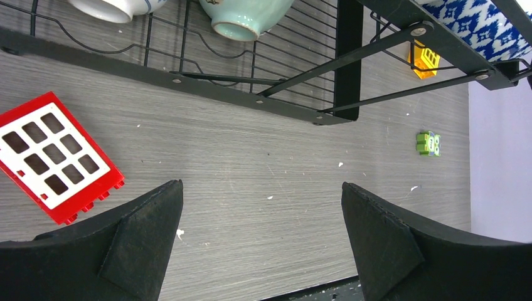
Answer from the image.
Q: Would the tool's pointing direction hit within 0.038m of the pale green bowl seen at (246, 15)?
A: yes
Q: Would the gripper still be short of the red block seen at (53, 157) after advancing 0.043m in the direction it points?
A: yes
Q: Is the red block seen at (53, 157) to your left, gripper-wise?
A: yes
